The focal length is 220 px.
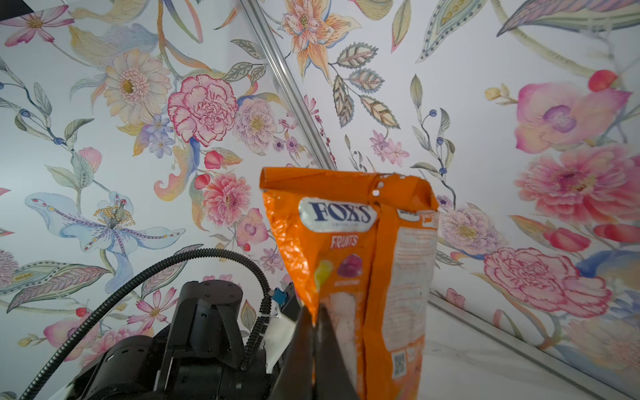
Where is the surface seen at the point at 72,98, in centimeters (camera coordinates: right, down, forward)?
(-48.0, -17.3, 44.5)

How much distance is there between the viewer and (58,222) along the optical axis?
44.9cm

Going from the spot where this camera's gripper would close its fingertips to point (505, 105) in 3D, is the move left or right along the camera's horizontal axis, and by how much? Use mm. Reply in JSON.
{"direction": "right", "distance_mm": 253}

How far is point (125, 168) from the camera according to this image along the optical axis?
49.3 centimetres

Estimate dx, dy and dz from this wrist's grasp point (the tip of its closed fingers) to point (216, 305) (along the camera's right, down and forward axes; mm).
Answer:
(-106, 65, 150)

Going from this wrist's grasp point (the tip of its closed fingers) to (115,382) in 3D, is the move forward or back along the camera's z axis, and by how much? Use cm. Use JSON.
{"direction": "forward", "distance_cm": 11.8}

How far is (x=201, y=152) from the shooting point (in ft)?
1.84

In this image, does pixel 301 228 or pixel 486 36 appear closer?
pixel 301 228

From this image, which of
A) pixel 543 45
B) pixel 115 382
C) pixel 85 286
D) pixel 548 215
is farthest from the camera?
pixel 85 286

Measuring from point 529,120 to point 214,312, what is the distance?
0.43 metres

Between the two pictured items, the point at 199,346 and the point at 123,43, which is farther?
the point at 123,43

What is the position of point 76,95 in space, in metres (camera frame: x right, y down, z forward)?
(-0.475, -0.181, 0.448)

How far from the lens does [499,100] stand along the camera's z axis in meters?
0.29

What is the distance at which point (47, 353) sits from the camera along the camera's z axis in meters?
0.45

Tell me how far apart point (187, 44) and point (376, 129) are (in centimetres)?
48.4

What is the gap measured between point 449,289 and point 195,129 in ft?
2.42

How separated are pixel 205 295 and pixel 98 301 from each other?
1.409ft

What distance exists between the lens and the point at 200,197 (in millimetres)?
566

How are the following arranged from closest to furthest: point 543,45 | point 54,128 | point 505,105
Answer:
point 543,45 → point 505,105 → point 54,128

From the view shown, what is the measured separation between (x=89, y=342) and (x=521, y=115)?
0.87 metres

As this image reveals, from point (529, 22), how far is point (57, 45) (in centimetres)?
75.7

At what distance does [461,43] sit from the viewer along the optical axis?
29.4 cm

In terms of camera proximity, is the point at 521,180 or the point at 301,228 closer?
the point at 301,228

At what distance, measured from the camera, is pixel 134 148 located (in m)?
0.50

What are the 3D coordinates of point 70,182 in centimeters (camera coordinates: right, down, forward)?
(-49.2, -1.7, 45.3)

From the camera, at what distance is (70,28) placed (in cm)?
43.7

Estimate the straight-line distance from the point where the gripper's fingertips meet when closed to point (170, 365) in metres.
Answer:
0.23
